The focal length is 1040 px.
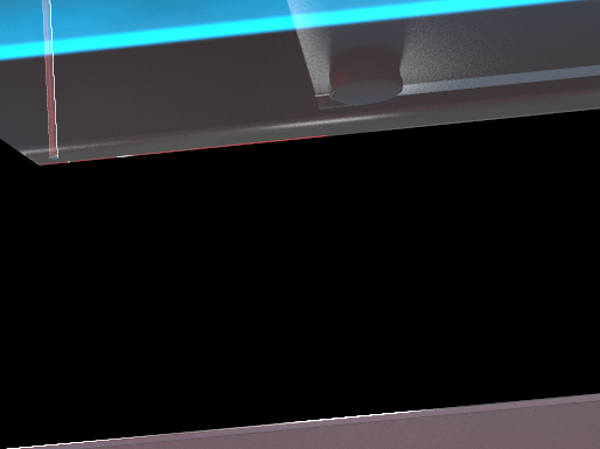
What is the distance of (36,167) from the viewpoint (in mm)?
2463

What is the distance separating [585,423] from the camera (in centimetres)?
145

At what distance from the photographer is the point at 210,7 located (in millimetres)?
591

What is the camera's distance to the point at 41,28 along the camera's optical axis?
604 mm

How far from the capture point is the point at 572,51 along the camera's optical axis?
70 centimetres

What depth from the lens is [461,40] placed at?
26.2 inches

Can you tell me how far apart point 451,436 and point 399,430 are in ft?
0.24

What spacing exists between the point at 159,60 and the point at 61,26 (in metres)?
0.08

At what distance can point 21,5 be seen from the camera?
1.88 ft

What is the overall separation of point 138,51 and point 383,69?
167 millimetres

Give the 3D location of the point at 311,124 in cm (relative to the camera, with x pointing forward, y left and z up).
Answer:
(82, -1, 8)

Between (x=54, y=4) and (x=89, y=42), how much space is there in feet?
0.19

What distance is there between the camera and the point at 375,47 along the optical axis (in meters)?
0.67

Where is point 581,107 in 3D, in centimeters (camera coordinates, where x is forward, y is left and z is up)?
(83, -23, 9)

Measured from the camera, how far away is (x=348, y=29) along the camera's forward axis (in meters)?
0.64

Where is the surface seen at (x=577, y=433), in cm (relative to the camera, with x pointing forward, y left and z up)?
(145, -40, -30)

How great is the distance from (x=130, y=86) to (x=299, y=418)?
166 cm
